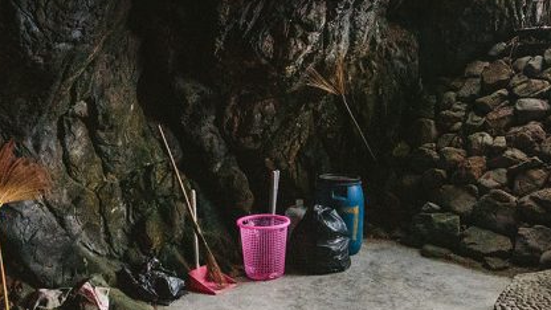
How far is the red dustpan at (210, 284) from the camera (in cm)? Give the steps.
Edges: (188, 271), (229, 289)
Actual span ≈ 34.1 cm
Span in the image = √((229 − 188)² + (289 − 271)²) = 45 px
Focal length ≈ 580 px
Distance = focal length × actual span ÷ span in the image = 580 × 34.1 ÷ 45 = 439.5 cm
